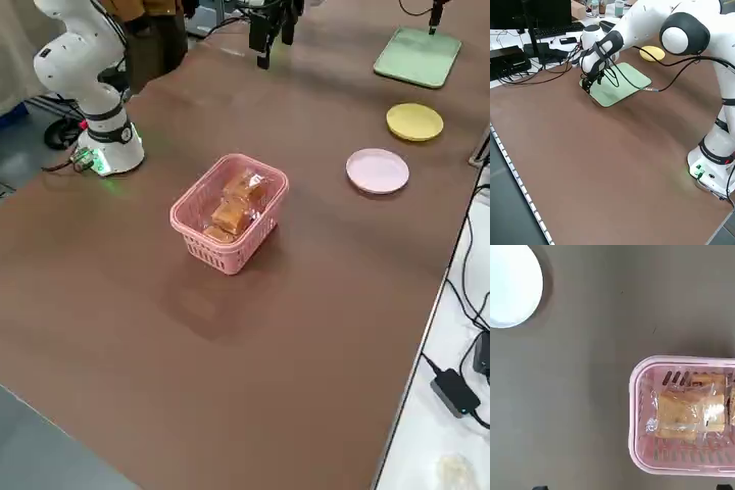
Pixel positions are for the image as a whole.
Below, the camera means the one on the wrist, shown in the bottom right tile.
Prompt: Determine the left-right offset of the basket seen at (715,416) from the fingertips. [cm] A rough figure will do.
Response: 12 centimeters to the right

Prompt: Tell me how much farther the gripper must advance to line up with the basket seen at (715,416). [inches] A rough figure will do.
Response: approximately 13 inches

